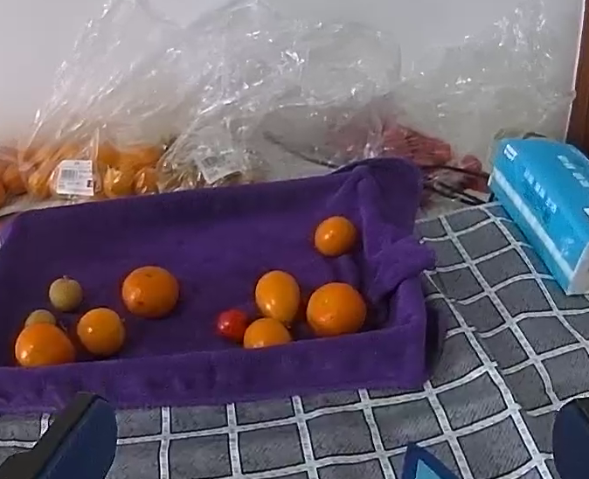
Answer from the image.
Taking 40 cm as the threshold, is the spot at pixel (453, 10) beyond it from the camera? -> yes
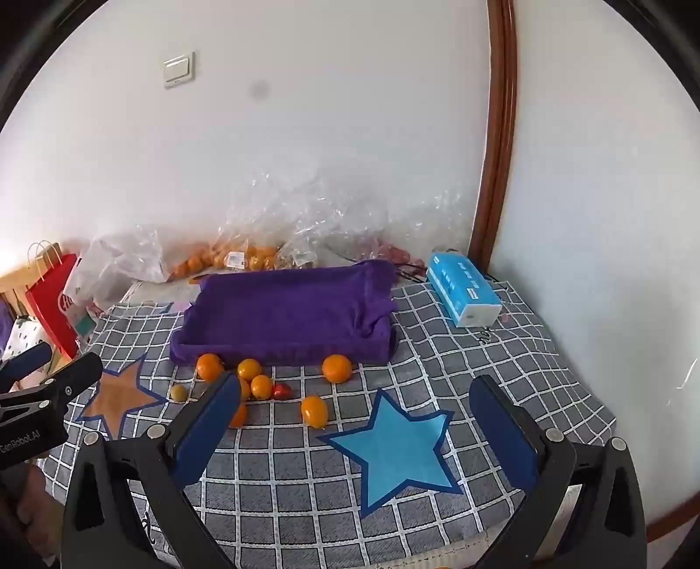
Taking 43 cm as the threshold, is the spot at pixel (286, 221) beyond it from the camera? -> yes
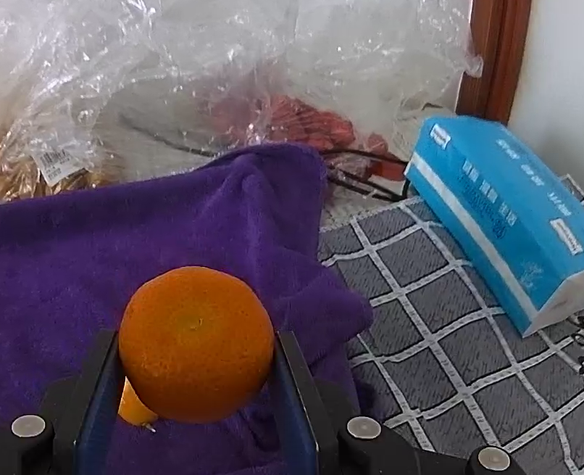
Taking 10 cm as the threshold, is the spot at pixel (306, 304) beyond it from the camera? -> yes
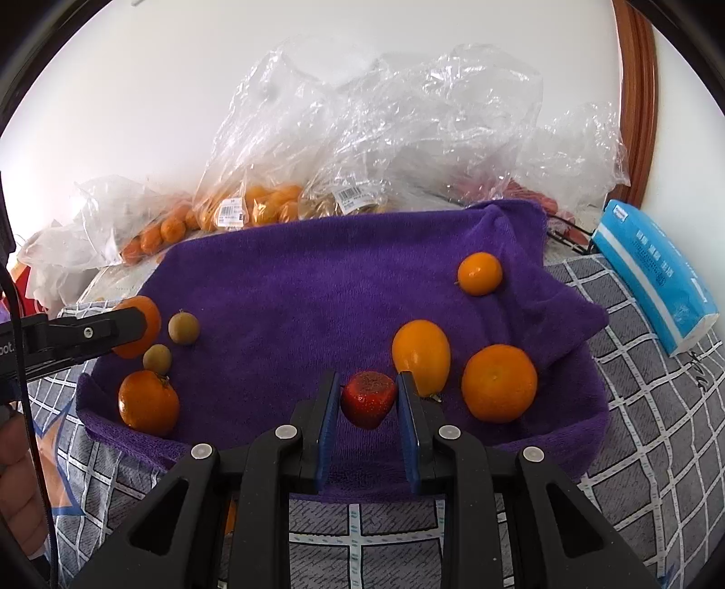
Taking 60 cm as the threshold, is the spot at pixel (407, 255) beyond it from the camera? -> no
